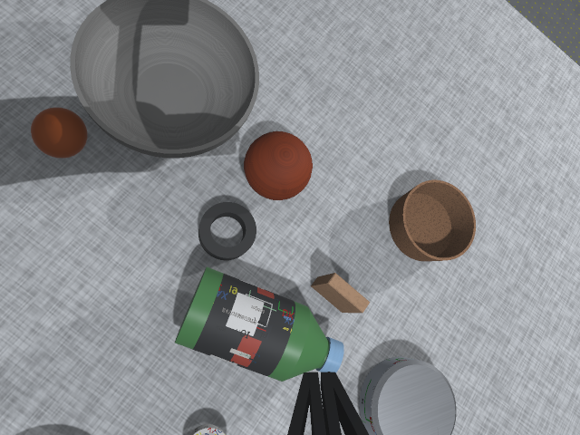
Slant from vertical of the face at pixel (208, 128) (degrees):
59 deg
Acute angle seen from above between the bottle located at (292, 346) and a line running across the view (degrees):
20 deg
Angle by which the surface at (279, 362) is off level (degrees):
35 deg
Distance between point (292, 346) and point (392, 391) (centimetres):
11 centimeters
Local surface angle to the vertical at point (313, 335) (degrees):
48 deg
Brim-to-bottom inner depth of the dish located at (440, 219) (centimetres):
3 centimeters
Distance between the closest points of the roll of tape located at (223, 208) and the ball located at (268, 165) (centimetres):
2 centimeters
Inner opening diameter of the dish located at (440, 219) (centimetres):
8 centimeters
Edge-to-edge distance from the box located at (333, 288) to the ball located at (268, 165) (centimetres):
8 centimeters
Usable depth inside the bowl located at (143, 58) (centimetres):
5 centimeters
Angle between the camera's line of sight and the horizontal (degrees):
71 deg
